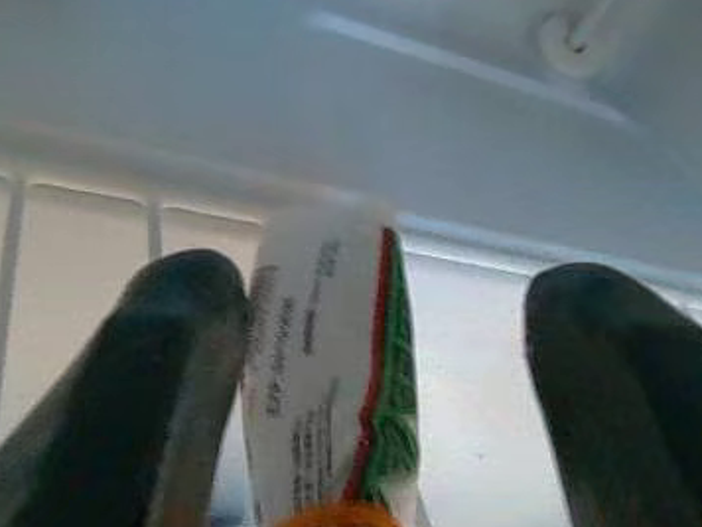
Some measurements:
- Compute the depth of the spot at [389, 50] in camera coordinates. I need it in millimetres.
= 314
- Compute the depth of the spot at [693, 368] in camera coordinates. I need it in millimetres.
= 74
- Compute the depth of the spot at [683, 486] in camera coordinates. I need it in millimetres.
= 67
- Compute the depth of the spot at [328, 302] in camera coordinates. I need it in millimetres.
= 113
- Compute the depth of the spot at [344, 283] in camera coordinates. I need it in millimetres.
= 115
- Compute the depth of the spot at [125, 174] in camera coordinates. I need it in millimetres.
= 201
